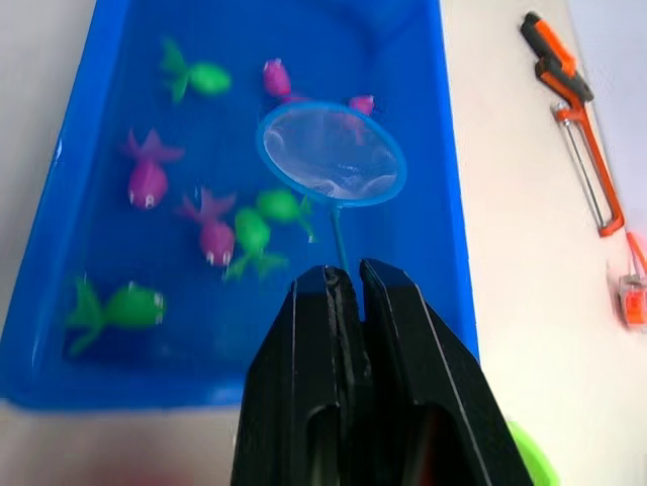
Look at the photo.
Can you tell me whether the surface at column 101, row 100 or the surface at column 377, row 466 is closer to the camera? Answer: surface at column 377, row 466
Depth of the surface at column 152, row 188 from the viewer (mm)? Answer: 176
Distance between the surface at column 377, row 466 and the surface at column 171, row 53 please
In mm, please. Answer: 215
